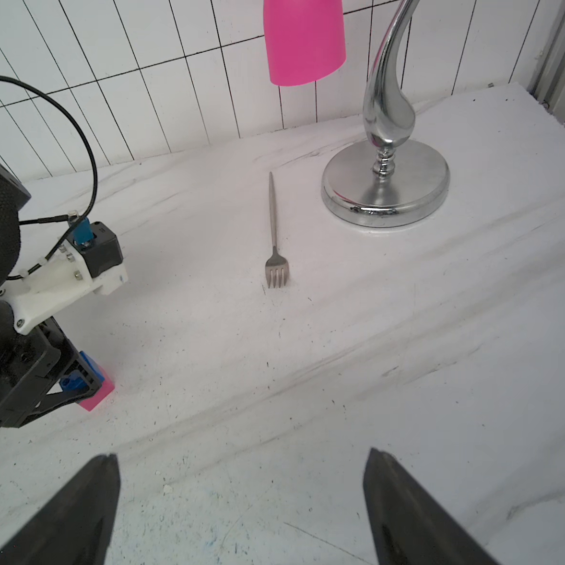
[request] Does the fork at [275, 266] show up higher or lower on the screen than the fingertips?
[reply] Higher.
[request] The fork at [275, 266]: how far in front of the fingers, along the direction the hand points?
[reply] Approximately 28.1 cm.
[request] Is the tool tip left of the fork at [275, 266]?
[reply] yes
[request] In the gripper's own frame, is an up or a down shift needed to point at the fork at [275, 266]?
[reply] Down.
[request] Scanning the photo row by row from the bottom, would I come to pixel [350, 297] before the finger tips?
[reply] No.
